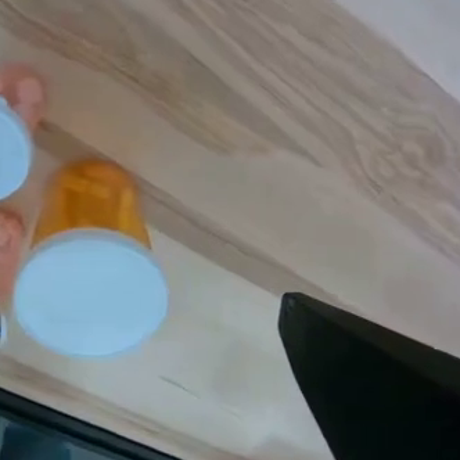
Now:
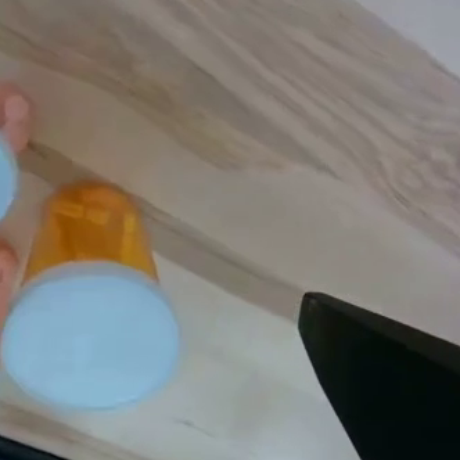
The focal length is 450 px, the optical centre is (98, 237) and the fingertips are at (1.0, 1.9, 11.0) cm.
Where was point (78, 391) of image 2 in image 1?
[75, 339]
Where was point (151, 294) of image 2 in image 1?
[145, 261]
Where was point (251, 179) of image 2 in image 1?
[239, 162]
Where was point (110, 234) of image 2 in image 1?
[109, 207]
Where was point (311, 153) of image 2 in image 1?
[294, 140]
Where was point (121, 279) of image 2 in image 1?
[117, 246]
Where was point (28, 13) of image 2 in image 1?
[45, 5]
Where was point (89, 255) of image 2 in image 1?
[90, 224]
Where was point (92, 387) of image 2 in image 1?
[87, 336]
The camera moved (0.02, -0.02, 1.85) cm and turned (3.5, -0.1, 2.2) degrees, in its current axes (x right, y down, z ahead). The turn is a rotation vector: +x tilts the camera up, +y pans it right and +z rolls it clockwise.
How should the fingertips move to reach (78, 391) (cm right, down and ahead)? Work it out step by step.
Same point in image 1: (75, 339)
Lens distortion: small
Corrected for the turn = (75, 339) rotated by (-3.5, 0.1, -2.2) degrees = (80, 369)
Disparity in y = 369 − 391 = -22 px
Pixels from centre = 369 − 237 = 132 px
Depth = (focal length × move down − pixels from centre × move ahead) ÷ disparity = (450 × (-0.02) − 132 × 1.85) ÷ (-22) = (-9 − 244.2) ÷ (-22) = -253.2 ÷ (-22) = 11.5 cm
Right of the camera = (x − centre x) × depth ÷ focal length = (78 − 98) × 11.5 ÷ 450 = -0.5 cm
Down from the camera = (y − centre y) × depth ÷ focal length = (391 − 237) × 11.5 ÷ 450 = 3.9 cm
Offset = (right, down, depth) − fingertips = (-0.5, 3.9, 11.5) − (1.0, 1.9, 11.0) = (-1.5, 2.0, 0.5) cm
Between the fingers? no
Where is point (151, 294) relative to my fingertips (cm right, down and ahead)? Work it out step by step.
Same point in image 1: (145, 261)
Lens distortion: small
Corrected for the turn = (145, 261) rotated by (-3.5, 0.1, -2.2) degrees = (147, 287)
Disparity in y = 287 − 294 = -7 px, too small to triangulate
Estimated depth ≈ 10.7 cm
Right of the camera = (x − centre x) × depth ÷ focal length = (151 − 98) × 10.7 ÷ 450 = 1.3 cm
Down from the camera = (y − centre y) × depth ÷ focal length = (294 − 237) × 10.7 ÷ 450 = 1.4 cm
Offset = (right, down, depth) − fingertips = (1.3, 1.4, 10.7) − (1.0, 1.9, 11.0) = (0.3, -0.5, -0.3) cm
Between the fingers? yes
